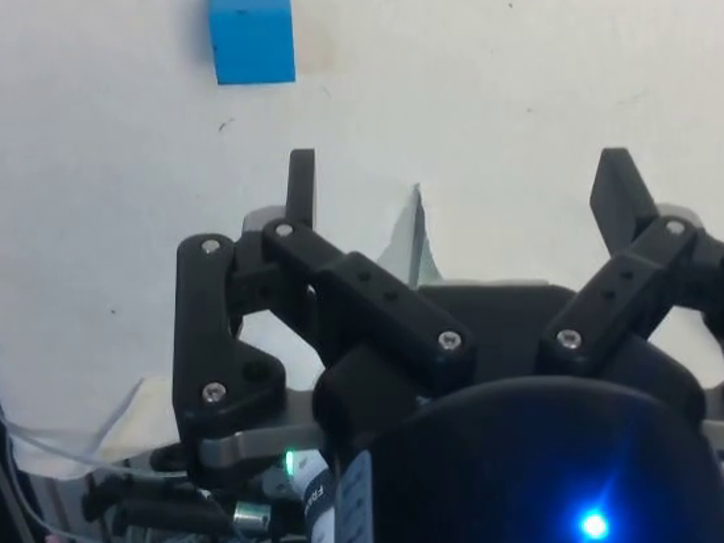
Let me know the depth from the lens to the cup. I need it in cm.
I can't spot any cup.
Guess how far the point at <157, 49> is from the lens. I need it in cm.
55.1 centimeters.
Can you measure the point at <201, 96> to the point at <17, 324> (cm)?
28.2 centimeters.
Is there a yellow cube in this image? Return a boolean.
False
